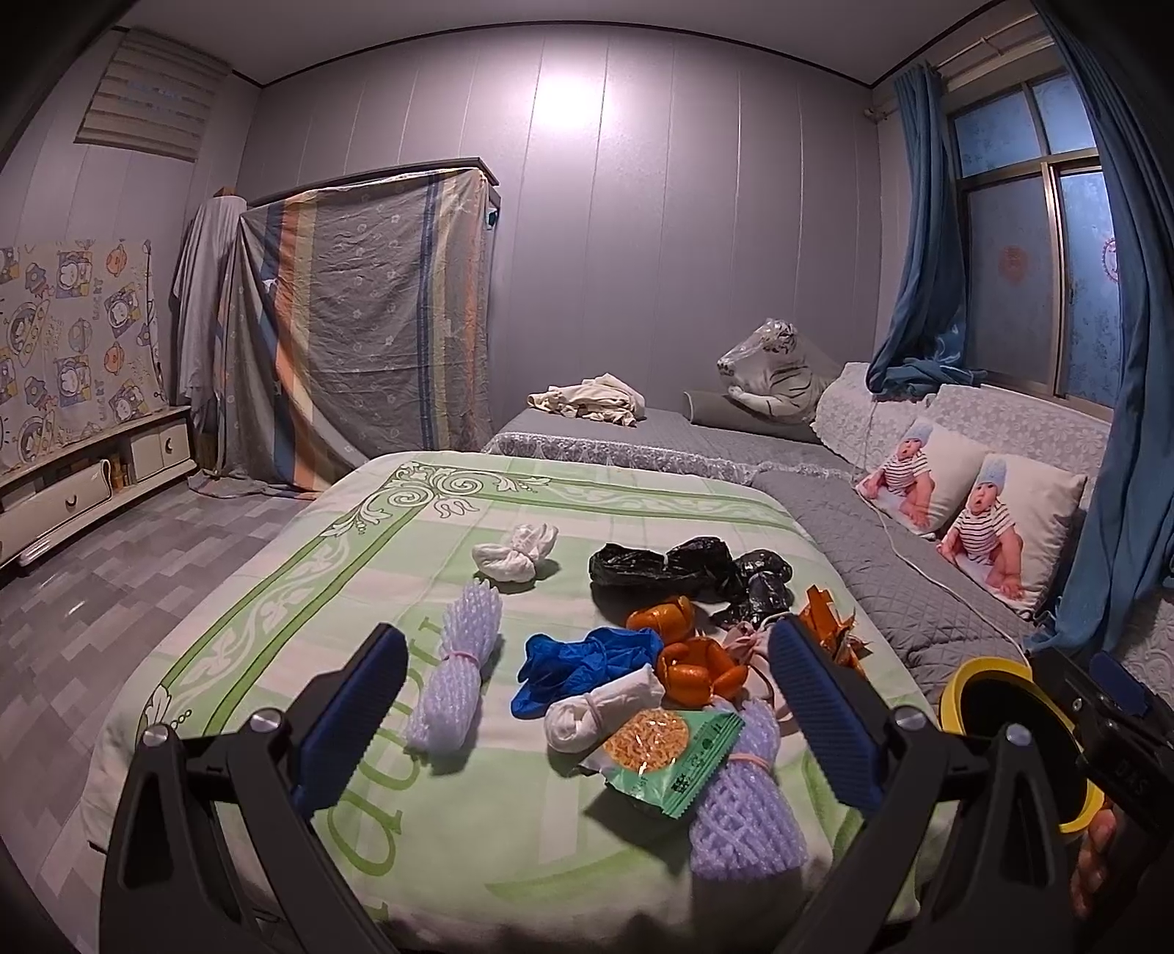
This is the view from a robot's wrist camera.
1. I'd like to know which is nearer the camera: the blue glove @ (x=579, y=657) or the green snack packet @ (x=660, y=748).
green snack packet
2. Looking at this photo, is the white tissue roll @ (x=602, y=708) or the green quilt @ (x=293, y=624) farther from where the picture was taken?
green quilt
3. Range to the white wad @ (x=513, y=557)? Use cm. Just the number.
46
